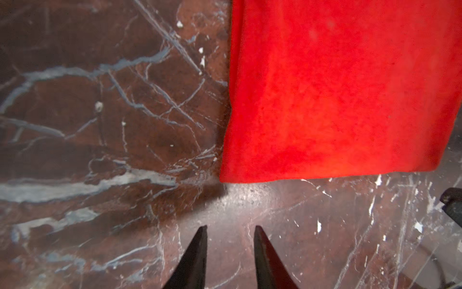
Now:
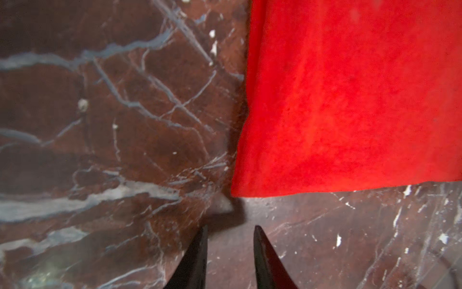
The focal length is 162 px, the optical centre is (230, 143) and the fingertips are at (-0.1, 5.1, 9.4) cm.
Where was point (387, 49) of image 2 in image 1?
[343, 60]
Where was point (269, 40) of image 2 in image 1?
[244, 55]
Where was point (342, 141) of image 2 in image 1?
[311, 135]
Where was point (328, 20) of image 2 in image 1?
[291, 39]
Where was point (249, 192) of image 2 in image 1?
[234, 178]
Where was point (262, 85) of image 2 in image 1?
[240, 89]
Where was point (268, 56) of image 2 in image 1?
[244, 67]
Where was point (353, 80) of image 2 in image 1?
[316, 85]
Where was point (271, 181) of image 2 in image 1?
[252, 169]
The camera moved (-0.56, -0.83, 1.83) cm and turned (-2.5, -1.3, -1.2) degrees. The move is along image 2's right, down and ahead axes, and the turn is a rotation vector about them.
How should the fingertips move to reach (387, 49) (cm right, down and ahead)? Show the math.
Same point in image 1: (343, 60)
Lens distortion: small
With the camera's turn undone = (343, 60) rotated by (2.5, 1.3, 1.2) degrees = (353, 52)
Shift in x = 353 − 387 = -34 px
Pixels from centre = 353 − 230 = 123 px
Depth = (focal length × move right − pixels from centre × move ahead) ÷ shift = (162 × (-0.56) − 123 × 1.83) ÷ (-34) = (-90.72 − 225.09) ÷ (-34) = -315.81 ÷ (-34) = 9.3 cm
Right of the camera ≈ 9.1 cm
Down from the camera ≈ -5.1 cm
From the fingertips = (right, down, depth) − fingertips = (9.1, -5.1, 9.3) − (-0.1, 5.1, 9.4) = (9.2, -10.2, -0.1) cm
Between the fingers? no
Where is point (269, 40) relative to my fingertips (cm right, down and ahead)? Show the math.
Same point in image 1: (244, 55)
Lens distortion: small
With the camera's turn undone = (244, 55) rotated by (2.5, 1.3, 1.2) degrees = (250, 46)
Shift in x = 250 − 269 = -19 px
Pixels from centre = 250 − 230 = 20 px
Depth = (focal length × move right − pixels from centre × move ahead) ÷ shift = (162 × (-0.56) − 20 × 1.83) ÷ (-19) = (-90.72 − 36.6) ÷ (-19) = -127.32 ÷ (-19) = 6.7 cm
Right of the camera ≈ 1.6 cm
Down from the camera ≈ -4.0 cm
From the fingertips = (right, down, depth) − fingertips = (1.6, -4.0, 6.7) − (-0.1, 5.1, 9.4) = (1.7, -9.1, -2.7) cm
Between the fingers? no
